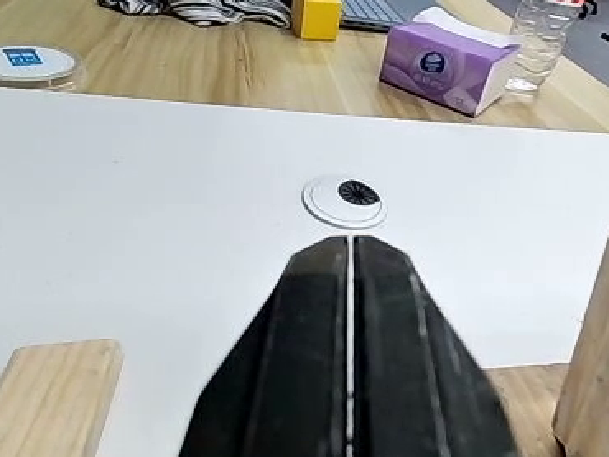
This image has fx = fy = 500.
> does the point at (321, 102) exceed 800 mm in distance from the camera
No.
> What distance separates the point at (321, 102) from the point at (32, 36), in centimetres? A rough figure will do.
Around 28 cm.
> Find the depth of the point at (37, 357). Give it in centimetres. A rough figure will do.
Its depth is about 20 cm.
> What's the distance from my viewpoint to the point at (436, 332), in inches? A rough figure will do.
I'd say 3 in.
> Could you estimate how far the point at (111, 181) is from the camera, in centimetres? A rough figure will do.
About 31 cm.
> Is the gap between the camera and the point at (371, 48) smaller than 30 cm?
No.
